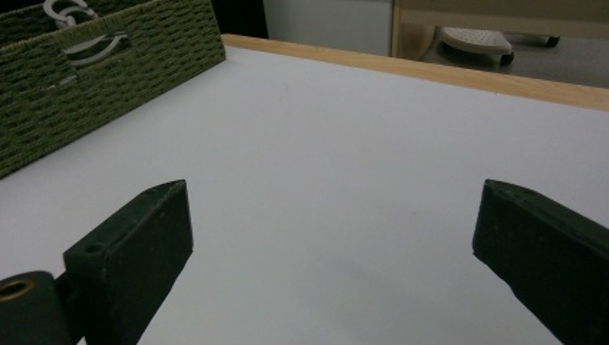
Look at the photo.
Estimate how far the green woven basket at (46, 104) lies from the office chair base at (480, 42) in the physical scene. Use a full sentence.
The estimated distance from the green woven basket at (46, 104) to the office chair base at (480, 42) is 177.4 cm.

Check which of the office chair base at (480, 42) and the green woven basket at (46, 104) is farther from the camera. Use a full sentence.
Between the office chair base at (480, 42) and the green woven basket at (46, 104), the more distant from the lens is the office chair base.

